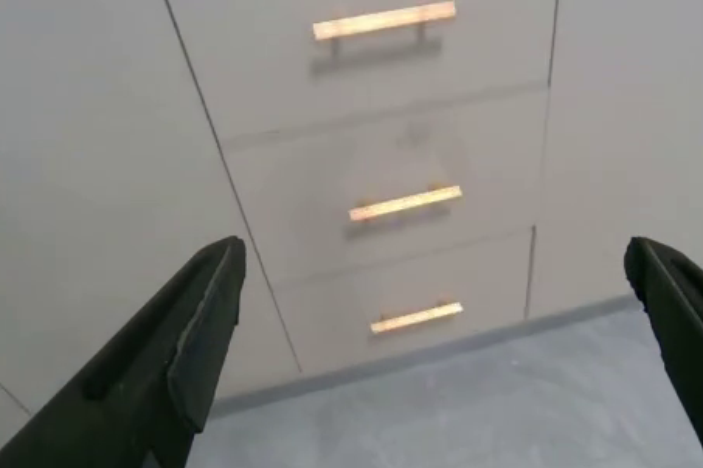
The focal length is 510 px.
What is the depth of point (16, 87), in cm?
49.9
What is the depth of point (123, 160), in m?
0.57
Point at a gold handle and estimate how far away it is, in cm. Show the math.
Location: (408, 16)
Edge pixels: (313, 32), (456, 8)
Apparent span = √((456 - 313)² + (32 - 8)²) = 145 px
Actual span ≈ 15.7 cm
Depth = focal length × actual span / apparent span = 510 × 15.7 / 145 = 55.2 cm
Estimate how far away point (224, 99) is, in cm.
56.3
